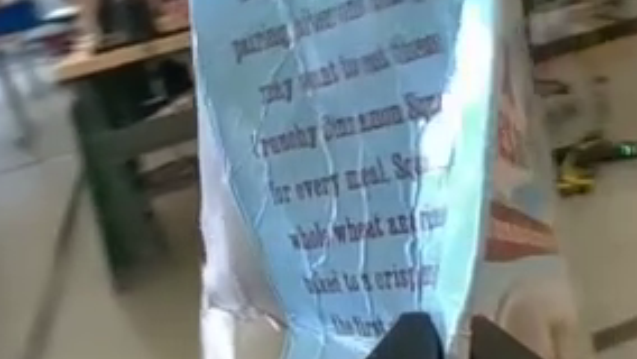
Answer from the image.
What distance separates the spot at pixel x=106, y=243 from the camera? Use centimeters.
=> 310.1 cm
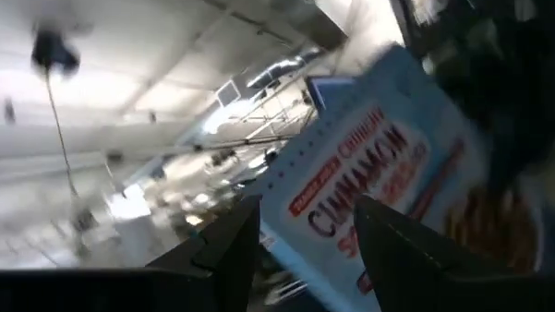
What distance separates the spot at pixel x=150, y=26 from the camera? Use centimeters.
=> 259.5 cm
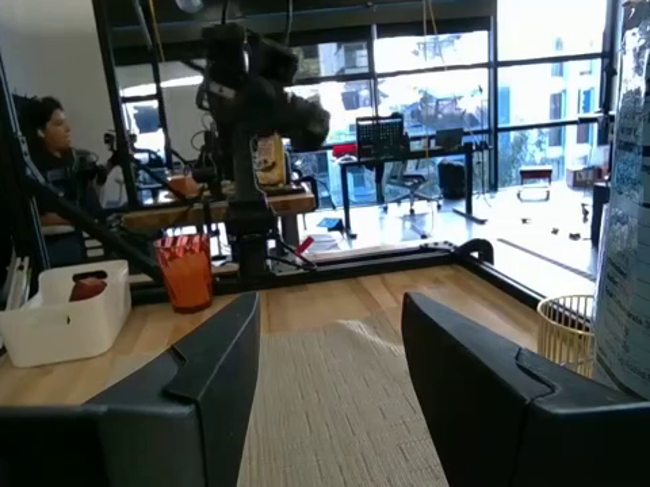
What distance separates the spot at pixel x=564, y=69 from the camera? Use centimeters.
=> 381.3 cm
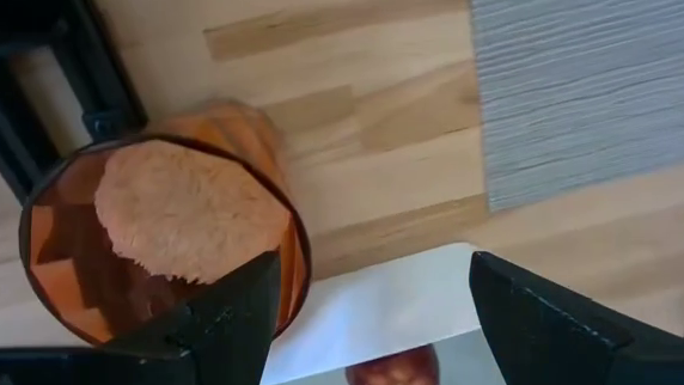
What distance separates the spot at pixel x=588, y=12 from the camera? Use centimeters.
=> 20.8 cm
